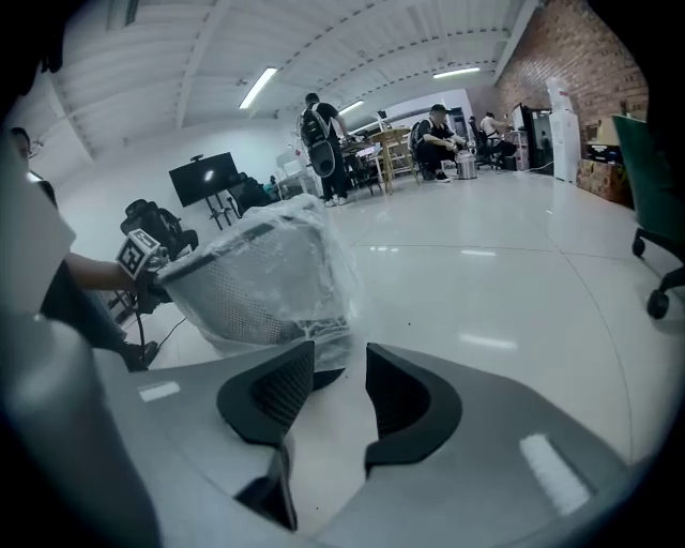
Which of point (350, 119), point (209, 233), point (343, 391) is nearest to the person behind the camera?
point (343, 391)

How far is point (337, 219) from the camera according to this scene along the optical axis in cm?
135.8

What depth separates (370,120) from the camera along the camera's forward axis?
4.529 m

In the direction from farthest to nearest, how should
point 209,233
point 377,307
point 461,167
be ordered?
point 209,233, point 461,167, point 377,307

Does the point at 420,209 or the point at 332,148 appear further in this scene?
the point at 332,148

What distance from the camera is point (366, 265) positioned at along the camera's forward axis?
0.548 meters

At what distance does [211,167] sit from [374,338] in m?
3.671

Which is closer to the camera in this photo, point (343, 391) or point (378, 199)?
point (343, 391)

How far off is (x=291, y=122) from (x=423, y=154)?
13.446 feet

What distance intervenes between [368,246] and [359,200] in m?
1.596

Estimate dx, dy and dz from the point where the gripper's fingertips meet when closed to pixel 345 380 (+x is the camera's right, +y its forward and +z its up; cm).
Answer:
(1.2, 13.7, -13.7)

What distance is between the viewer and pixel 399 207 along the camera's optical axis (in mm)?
1130

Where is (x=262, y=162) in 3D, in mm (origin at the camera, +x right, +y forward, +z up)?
(-1927, 3285, 2602)

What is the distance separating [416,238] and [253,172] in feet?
13.349

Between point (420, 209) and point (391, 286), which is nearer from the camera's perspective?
point (391, 286)

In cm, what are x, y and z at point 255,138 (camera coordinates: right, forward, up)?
(-210.2, 300.7, 316.6)

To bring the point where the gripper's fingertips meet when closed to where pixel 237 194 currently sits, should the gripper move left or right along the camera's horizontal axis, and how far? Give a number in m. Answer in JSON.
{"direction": "left", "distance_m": 1.891}

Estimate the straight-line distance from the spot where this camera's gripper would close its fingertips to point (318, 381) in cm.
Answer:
20.4

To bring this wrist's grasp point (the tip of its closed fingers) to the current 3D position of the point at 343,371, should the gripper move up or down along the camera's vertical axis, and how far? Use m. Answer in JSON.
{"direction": "down", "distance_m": 0.130}

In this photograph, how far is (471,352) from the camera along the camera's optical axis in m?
0.205

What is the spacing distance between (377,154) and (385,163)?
2932 mm

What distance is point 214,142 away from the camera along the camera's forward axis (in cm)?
233.9

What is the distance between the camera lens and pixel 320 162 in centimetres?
187.1

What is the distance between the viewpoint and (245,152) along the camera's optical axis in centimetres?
291.9

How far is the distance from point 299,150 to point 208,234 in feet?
9.686

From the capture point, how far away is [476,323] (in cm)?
24.2

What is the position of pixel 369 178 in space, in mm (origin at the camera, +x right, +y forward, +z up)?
(812, 4323, 2651)
